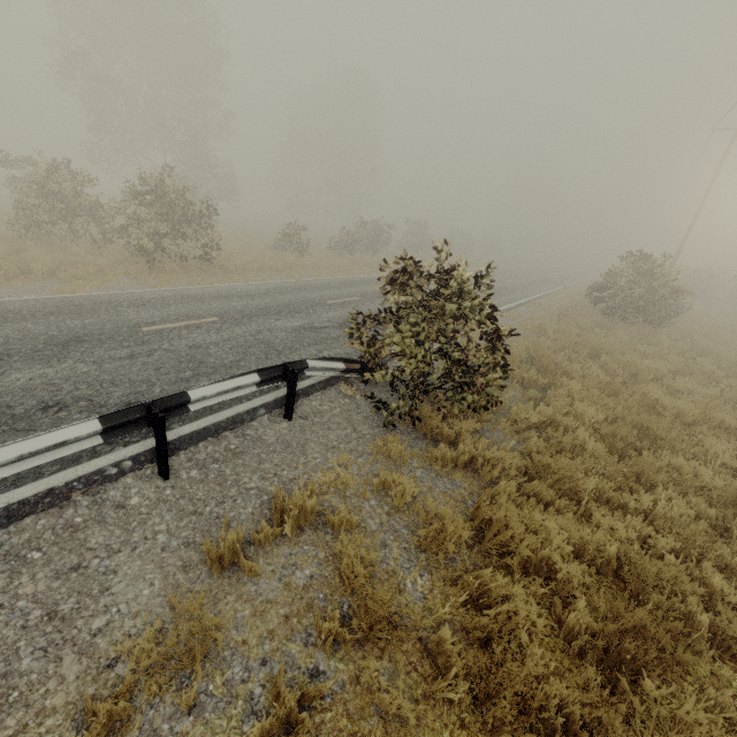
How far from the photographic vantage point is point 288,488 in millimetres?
4426

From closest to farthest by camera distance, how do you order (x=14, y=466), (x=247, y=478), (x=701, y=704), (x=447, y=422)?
1. (x=701, y=704)
2. (x=14, y=466)
3. (x=247, y=478)
4. (x=447, y=422)

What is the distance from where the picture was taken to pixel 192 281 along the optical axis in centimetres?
1311

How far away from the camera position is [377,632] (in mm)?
2889

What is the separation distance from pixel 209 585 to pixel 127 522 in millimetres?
1170

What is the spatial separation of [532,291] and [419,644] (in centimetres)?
2373

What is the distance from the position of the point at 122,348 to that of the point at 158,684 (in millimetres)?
5727

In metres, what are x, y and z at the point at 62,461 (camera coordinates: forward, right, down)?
(4.05, -3.36, 1.02)

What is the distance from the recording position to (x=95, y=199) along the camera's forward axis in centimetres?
1468

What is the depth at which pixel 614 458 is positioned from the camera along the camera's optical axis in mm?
5871

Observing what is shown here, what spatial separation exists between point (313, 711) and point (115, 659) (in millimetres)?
1451

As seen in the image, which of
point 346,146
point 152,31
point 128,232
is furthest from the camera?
point 346,146

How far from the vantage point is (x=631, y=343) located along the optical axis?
13641 millimetres

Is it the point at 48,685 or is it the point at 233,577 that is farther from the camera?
the point at 233,577

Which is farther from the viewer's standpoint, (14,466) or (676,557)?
(676,557)

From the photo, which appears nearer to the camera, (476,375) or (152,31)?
(476,375)

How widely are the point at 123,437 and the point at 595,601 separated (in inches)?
221

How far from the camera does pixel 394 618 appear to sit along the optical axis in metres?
2.84

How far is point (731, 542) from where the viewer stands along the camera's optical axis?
15.8ft

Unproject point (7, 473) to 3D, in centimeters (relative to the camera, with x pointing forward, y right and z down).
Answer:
(319, -313, 91)

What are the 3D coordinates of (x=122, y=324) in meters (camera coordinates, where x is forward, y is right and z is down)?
(7.76, -5.18, -0.93)
